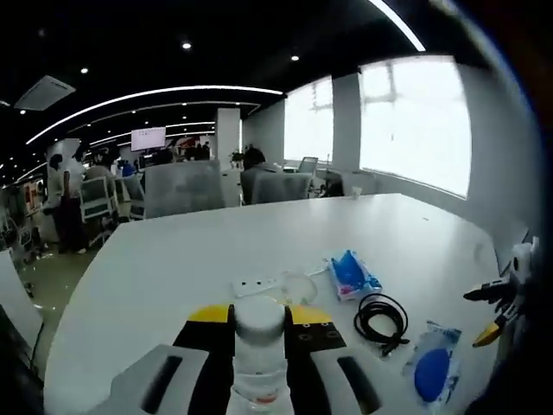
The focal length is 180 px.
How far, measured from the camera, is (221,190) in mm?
1060

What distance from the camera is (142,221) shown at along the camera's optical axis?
2.519 ft

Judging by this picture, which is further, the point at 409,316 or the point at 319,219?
the point at 319,219

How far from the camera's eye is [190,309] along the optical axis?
0.312 metres

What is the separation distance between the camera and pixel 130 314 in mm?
264

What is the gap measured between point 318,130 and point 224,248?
3976 millimetres

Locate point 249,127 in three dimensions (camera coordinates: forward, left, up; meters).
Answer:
(6.517, 0.704, 3.637)

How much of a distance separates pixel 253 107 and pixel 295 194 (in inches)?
240.67

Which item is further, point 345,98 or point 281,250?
point 345,98

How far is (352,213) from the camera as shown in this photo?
0.877m

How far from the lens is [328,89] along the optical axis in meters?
3.062

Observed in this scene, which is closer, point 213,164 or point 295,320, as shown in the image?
point 295,320

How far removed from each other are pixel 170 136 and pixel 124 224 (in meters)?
5.942

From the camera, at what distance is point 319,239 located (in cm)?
60.6

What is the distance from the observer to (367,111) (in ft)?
7.666

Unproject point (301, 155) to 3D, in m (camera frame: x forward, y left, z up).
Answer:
(4.376, -0.876, 1.648)

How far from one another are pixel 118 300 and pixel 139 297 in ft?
0.200

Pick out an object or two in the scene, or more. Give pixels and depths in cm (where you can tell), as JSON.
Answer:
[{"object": "white table", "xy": [259, 242], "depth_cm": 58.6}, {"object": "clear plastic water bottle", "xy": [259, 359]}, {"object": "white-and-blue packet", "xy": [433, 367]}]
